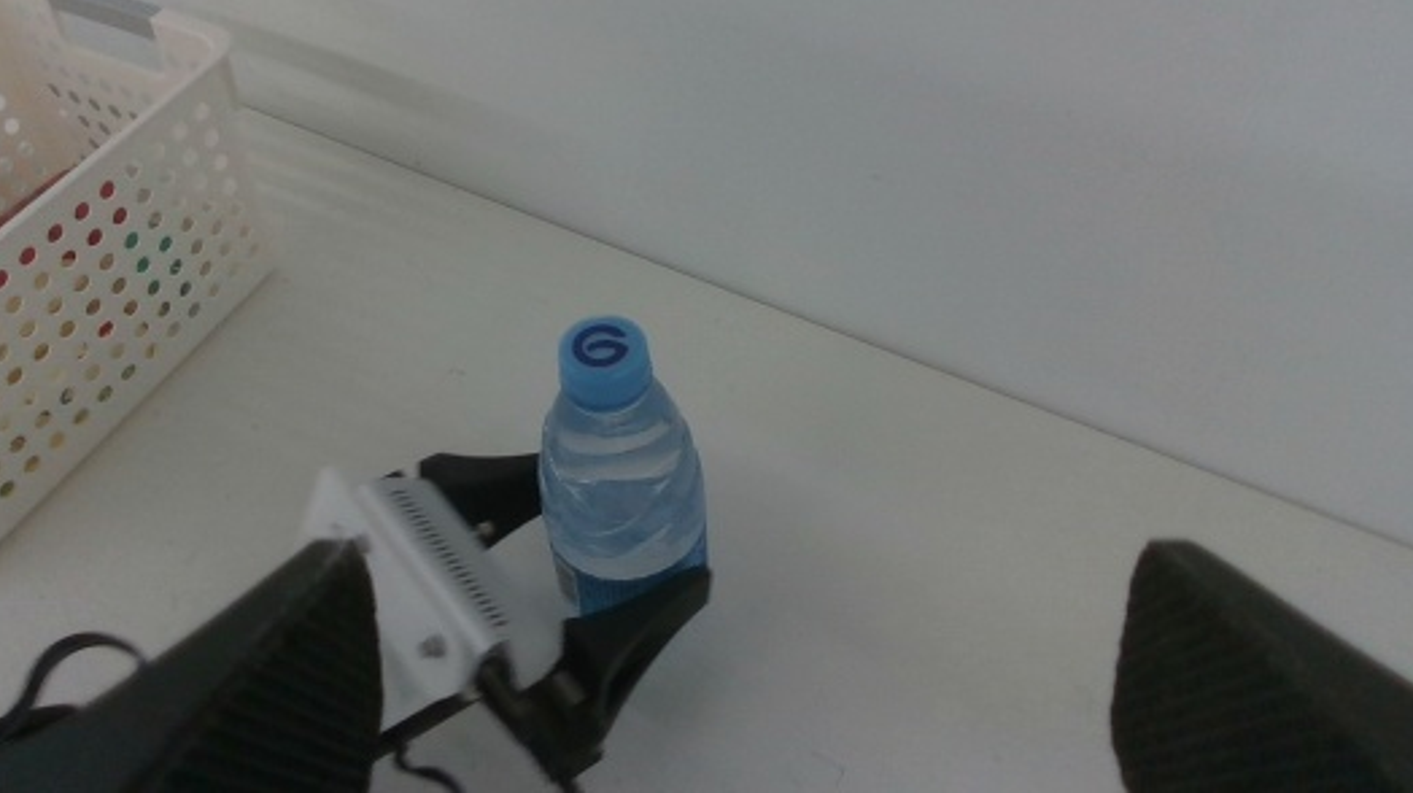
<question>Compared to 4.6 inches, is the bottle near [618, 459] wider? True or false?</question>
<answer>false</answer>
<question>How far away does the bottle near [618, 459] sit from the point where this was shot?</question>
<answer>~0.425 metres</answer>
